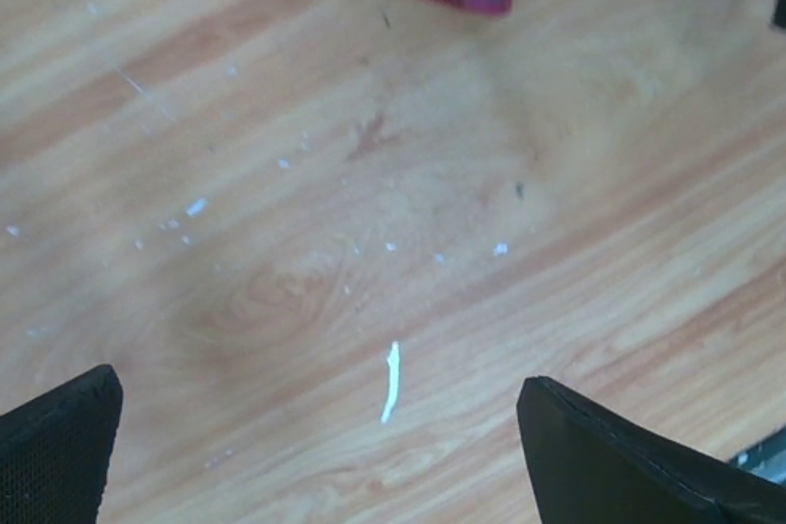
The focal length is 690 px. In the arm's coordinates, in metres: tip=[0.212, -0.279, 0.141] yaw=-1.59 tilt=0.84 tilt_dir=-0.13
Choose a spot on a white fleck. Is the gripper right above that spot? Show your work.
White fleck: pixel (391, 378)
Where the gripper would land: (284, 336)
Gap right in the picture ≈ 0.045 m
Gap up in the picture ≈ -0.017 m
Picture right, in the arm's axes = (cos(yaw), sin(yaw)) = (cos(-1.59), sin(-1.59)) = (-0.019, -1.000)
Picture up, in the arm's axes = (-sin(yaw), cos(yaw)) = (1.000, -0.019)
Move = gap right × picture right + gap up × picture up = 0.045 × (-0.019, -1.000) + (-0.017) × (1.000, -0.019) = (-0.018, -0.045) m
New position = tip + move = (0.212, -0.279) + (-0.018, -0.045) = (0.194, -0.324) m
Distance to move = √((-0.018)² + (-0.045)²) = 0.048 m
Lined up (within 0.02 m)? 0.048 ≥ 0.02, so no
